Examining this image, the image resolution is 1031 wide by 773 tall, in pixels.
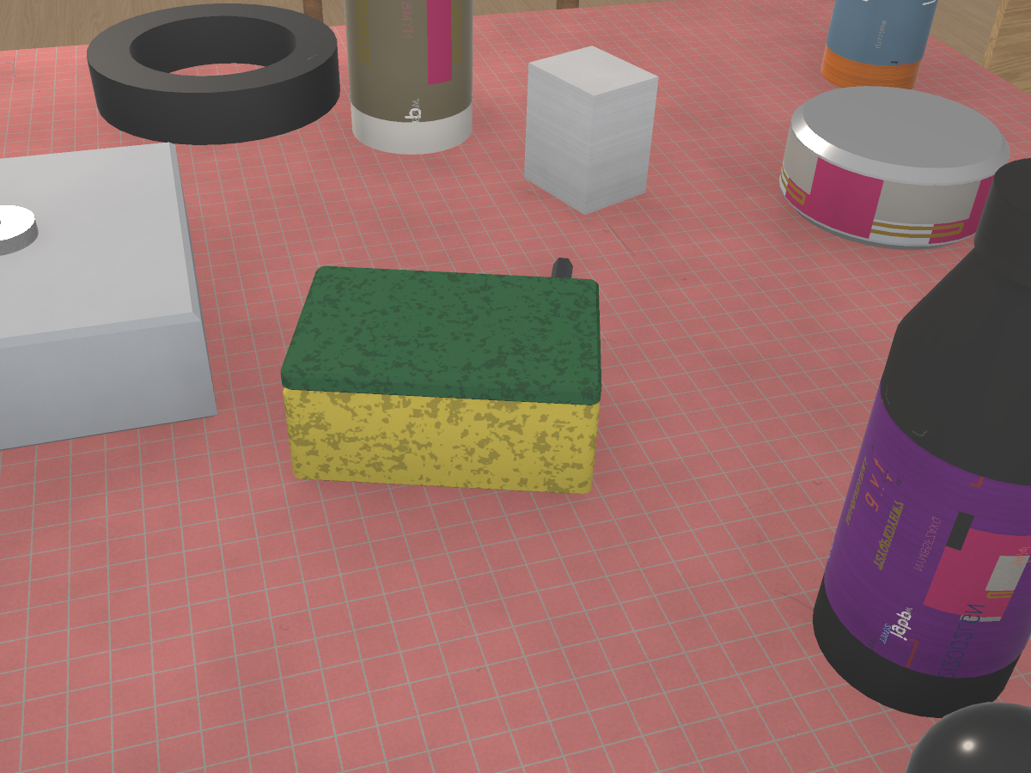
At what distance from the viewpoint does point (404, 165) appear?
47.2 cm

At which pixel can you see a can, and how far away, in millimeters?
(891,167), 409 millimeters

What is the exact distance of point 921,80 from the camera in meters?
0.567

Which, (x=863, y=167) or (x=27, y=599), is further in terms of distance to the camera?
(x=863, y=167)

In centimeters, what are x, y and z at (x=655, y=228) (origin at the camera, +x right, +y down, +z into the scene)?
(5.5, -6.3, 43.6)

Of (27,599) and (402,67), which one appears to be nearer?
(27,599)

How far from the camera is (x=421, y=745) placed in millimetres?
247

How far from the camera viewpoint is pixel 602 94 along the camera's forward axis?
0.414 m

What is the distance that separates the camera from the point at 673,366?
1.191 feet

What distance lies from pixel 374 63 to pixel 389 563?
0.819 feet

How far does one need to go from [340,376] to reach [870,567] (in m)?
0.140

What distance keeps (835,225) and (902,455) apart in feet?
0.730

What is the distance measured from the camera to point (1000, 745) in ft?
0.677

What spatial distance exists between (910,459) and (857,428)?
120 millimetres

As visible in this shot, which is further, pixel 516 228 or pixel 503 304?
pixel 516 228

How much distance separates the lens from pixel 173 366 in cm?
31.8

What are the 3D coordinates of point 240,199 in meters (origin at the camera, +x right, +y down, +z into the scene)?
(-0.111, -0.075, 0.444)

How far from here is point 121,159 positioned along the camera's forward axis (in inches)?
15.15
